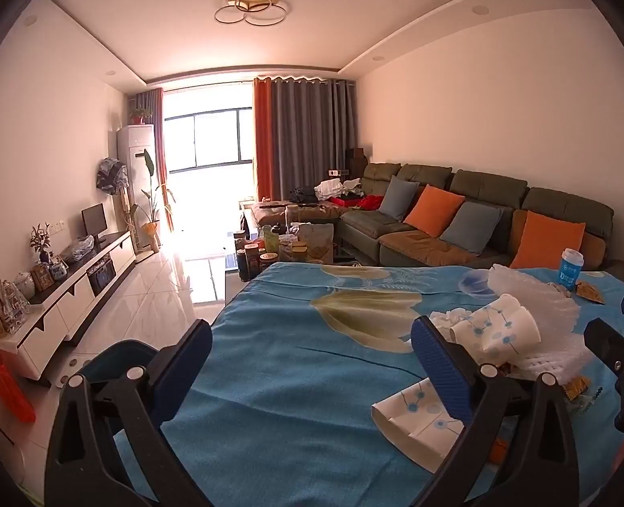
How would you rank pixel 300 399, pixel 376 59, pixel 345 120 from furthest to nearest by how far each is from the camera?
pixel 345 120 > pixel 376 59 > pixel 300 399

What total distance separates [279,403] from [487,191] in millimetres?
1906

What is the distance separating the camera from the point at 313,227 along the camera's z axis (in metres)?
1.18

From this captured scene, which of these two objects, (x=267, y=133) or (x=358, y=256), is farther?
(x=267, y=133)

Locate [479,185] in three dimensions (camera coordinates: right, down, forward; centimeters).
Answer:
(127.2, -51.3, 151.1)

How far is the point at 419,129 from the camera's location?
227.5 centimetres

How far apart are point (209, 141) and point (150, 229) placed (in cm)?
164.7

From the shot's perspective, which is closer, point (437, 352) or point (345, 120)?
point (437, 352)

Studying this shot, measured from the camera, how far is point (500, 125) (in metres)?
1.31

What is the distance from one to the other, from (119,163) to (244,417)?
325.0 cm

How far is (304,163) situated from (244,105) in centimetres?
135.3

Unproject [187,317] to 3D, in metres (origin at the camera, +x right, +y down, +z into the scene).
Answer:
(-0.856, 0.446, 1.512)

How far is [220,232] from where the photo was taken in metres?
3.39

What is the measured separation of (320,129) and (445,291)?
3.66m

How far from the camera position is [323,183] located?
3.11 m

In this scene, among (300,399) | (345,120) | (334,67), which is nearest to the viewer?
(300,399)

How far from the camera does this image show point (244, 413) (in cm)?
17.1

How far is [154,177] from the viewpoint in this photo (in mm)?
2757

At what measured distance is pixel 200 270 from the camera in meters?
2.25

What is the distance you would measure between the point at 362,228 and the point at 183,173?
294.5 centimetres

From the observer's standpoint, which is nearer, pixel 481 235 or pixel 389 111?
pixel 481 235

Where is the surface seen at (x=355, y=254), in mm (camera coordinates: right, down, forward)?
(390, 5, 2206)

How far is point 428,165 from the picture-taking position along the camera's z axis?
205.9cm
